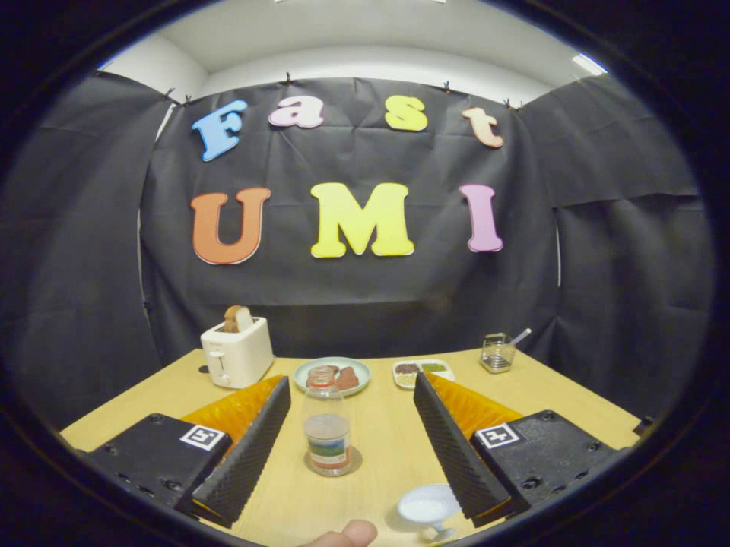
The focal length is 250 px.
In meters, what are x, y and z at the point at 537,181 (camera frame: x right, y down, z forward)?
(0.801, -0.496, 0.869)

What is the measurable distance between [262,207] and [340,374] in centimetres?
66.4

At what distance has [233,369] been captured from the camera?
1.580 feet

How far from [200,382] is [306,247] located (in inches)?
22.84

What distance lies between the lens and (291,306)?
2.550 feet

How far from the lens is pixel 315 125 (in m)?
0.801

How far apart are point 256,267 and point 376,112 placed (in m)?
0.851

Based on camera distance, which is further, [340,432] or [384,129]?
[384,129]

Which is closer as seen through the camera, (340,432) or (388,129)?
(340,432)

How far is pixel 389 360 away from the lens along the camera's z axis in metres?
0.703

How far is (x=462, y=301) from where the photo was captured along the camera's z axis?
841mm

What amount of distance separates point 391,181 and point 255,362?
788 mm

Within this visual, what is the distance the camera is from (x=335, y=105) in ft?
2.655

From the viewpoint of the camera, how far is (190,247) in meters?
0.748

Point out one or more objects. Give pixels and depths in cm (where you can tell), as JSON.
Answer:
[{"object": "wooden table", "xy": [564, 395]}, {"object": "coaster", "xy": [355, 464], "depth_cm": 27.3}, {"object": "clear bottle", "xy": [327, 425]}, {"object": "small divided dish", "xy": [423, 373]}, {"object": "white toaster", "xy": [236, 353], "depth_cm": 48.7}, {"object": "small white cup", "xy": [430, 505]}]

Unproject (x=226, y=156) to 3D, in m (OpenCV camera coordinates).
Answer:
(-0.530, -0.536, 0.766)

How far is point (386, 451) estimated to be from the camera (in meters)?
0.305
